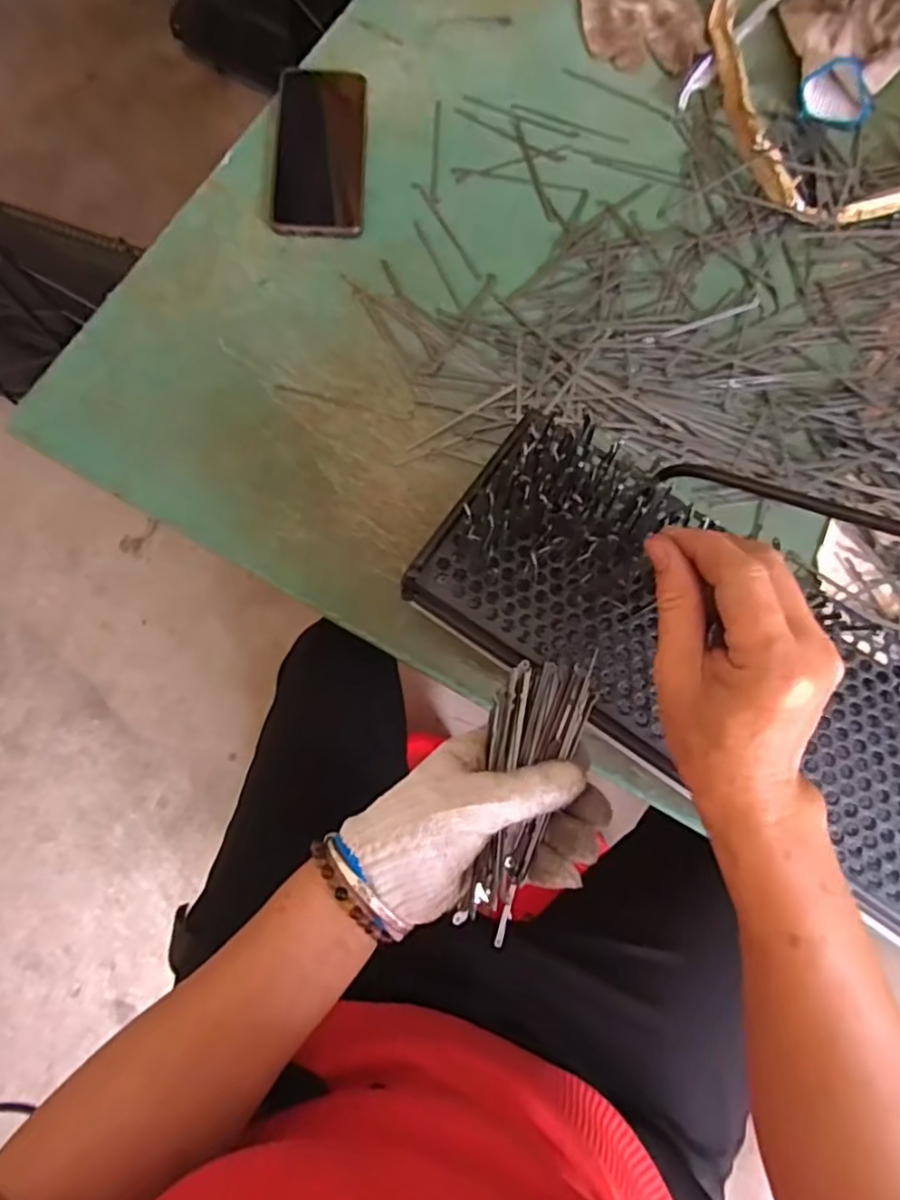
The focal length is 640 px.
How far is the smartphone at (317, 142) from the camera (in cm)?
54.5
